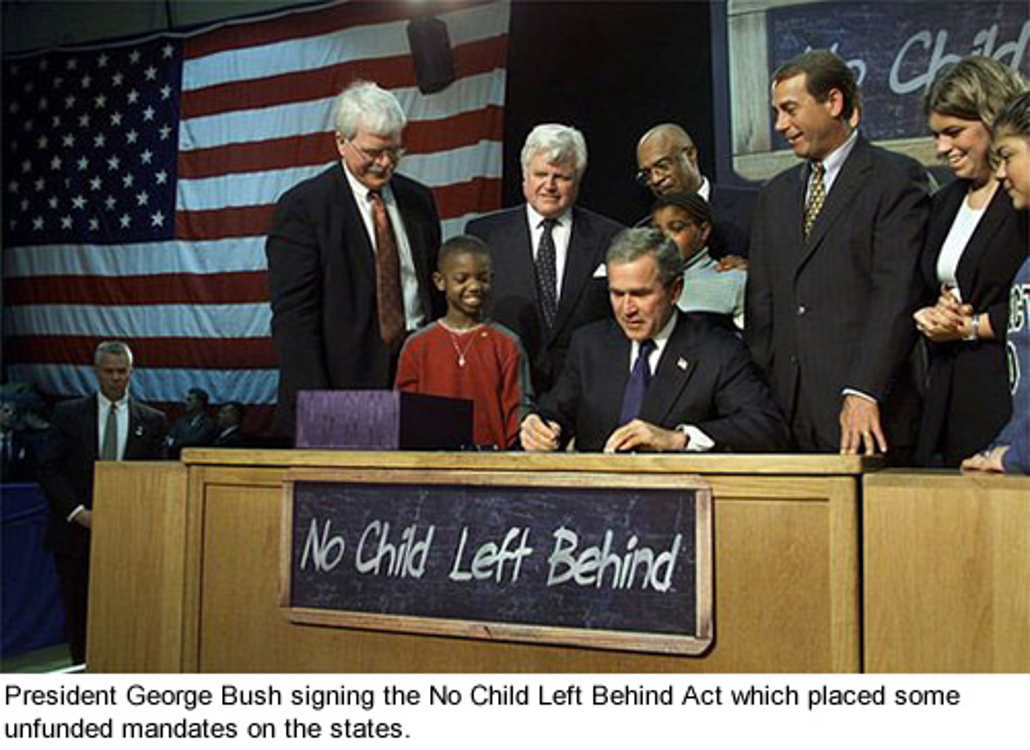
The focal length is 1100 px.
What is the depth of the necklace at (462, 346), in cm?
256.0
